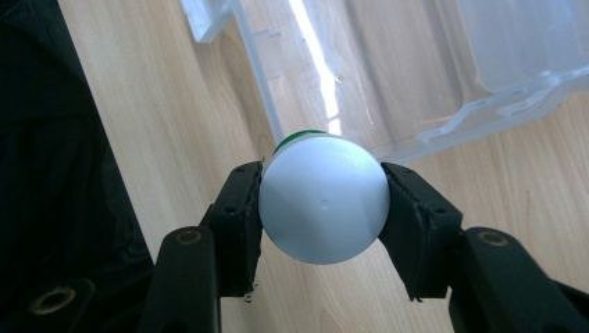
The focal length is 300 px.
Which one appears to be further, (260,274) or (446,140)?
(260,274)

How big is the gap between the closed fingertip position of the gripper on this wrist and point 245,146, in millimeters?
177

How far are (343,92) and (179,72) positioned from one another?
15.2 centimetres

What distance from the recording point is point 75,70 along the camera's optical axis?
0.316 metres

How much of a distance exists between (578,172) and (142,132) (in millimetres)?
411

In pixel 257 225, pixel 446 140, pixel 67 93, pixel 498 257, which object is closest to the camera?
pixel 498 257

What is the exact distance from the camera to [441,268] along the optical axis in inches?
2.85

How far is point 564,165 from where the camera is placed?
0.284 m

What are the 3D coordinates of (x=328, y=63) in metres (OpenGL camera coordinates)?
(0.032, 0.095, -0.278)

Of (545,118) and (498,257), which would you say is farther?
(545,118)

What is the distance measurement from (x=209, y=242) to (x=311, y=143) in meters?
0.039

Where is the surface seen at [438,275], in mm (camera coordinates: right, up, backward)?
(35, -27, -73)

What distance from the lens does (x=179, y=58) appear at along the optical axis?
0.275 m

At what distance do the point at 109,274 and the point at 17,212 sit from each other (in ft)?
0.535

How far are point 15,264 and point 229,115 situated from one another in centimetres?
26.3

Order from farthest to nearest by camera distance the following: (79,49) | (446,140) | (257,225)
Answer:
(79,49)
(446,140)
(257,225)

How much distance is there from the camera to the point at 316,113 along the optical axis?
27.9 cm

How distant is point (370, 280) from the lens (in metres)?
0.285

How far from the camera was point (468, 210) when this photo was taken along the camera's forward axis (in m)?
0.284

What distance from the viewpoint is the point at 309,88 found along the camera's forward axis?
0.913 ft

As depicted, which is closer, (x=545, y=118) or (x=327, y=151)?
(x=327, y=151)

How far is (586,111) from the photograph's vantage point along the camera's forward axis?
28.2cm

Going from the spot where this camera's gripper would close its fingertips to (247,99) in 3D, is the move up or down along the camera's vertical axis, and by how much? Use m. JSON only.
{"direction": "up", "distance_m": 0.068}

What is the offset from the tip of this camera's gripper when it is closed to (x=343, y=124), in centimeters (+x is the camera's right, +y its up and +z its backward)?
(3.7, 4.6, -16.8)

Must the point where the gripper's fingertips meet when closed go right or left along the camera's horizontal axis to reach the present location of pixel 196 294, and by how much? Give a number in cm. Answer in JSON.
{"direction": "left", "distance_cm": 2.6}

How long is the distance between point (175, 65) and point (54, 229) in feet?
0.733

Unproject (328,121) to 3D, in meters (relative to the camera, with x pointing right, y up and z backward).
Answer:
(0.032, 0.041, -0.280)
